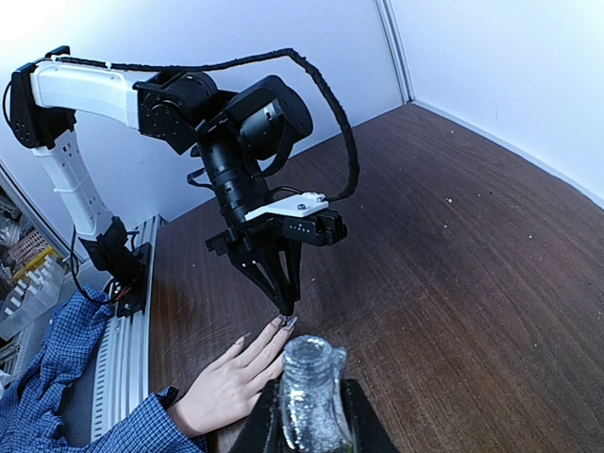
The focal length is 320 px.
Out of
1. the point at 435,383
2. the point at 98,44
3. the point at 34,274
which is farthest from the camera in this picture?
the point at 34,274

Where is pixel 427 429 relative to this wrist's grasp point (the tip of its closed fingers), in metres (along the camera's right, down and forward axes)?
(0.113, 0.142, 0.156)

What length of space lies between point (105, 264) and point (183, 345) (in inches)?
9.15

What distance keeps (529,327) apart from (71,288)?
94.4 cm

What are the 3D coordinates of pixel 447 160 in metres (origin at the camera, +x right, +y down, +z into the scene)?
(0.251, -0.113, 0.526)

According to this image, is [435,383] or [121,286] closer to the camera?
[435,383]

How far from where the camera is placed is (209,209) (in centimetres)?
68.9

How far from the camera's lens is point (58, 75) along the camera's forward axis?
0.26m

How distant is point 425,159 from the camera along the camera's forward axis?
21.68 inches

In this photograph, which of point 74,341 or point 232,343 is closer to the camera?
point 232,343

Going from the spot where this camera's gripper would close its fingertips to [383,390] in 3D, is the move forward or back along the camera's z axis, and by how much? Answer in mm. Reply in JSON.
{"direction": "forward", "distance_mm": 203}

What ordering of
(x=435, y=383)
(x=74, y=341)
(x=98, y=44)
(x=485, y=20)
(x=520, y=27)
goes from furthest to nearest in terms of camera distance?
(x=98, y=44) → (x=74, y=341) → (x=485, y=20) → (x=520, y=27) → (x=435, y=383)

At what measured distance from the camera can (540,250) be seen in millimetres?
333

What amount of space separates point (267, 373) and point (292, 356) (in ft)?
0.94

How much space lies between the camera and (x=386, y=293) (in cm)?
38.2

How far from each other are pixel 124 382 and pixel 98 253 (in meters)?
0.23

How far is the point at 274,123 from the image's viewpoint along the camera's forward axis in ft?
0.92

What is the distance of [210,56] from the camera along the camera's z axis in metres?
0.61

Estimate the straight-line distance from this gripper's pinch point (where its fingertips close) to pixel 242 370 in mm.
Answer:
281

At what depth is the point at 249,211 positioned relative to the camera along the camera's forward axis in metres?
0.32

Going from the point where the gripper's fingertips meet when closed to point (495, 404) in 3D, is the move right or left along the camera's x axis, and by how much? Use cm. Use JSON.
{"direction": "right", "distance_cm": 18.1}

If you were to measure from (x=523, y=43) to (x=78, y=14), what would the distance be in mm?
836

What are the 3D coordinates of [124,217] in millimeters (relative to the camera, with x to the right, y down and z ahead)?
(-477, -18, 745)

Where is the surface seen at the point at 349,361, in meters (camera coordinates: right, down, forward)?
(0.048, 0.153, 0.333)

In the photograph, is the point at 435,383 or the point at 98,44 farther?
the point at 98,44

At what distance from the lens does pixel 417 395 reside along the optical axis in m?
0.28

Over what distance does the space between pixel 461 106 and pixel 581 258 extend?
43.3 cm
